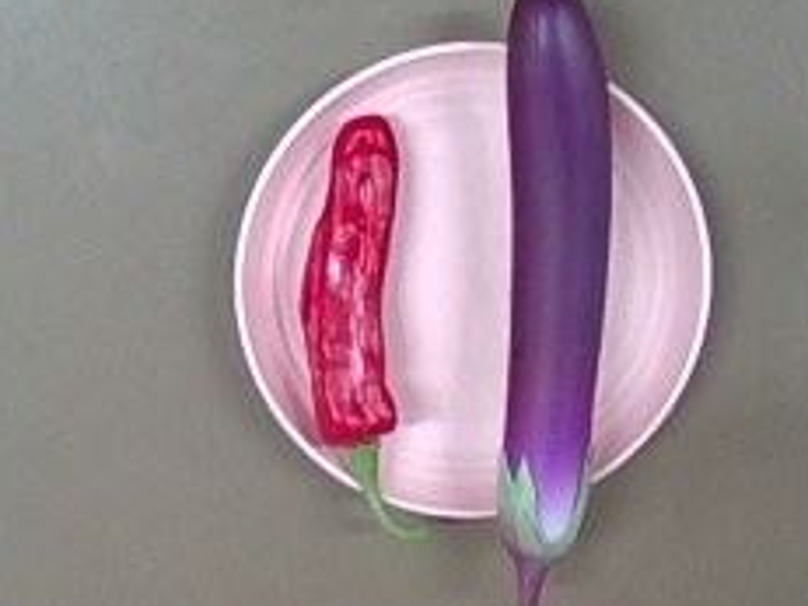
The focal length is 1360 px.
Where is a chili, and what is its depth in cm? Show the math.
Pixel: (355, 274)
Edge pixels: (342, 128), (366, 499)
Span in pixels = sqrt((366 - 342)^2 + (499 - 128)^2) = 372 px
True span ≈ 15.6 cm
Depth = focal length * true span / span in pixels = 1360 * 15.6 / 372 = 57.0 cm
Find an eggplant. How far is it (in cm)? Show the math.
Pixel: (557, 243)
Edge pixels: (511, 292), (606, 293)
Span in pixels = sqrt((606 - 511)^2 + (293 - 292)^2) = 95 px
True span ≈ 3.7 cm
Depth = focal length * true span / span in pixels = 1360 * 3.7 / 95 = 53.0 cm
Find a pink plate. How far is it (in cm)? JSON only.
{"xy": [449, 317], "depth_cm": 59.1}
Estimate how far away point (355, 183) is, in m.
0.549
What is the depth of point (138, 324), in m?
0.604
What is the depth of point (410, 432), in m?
0.604
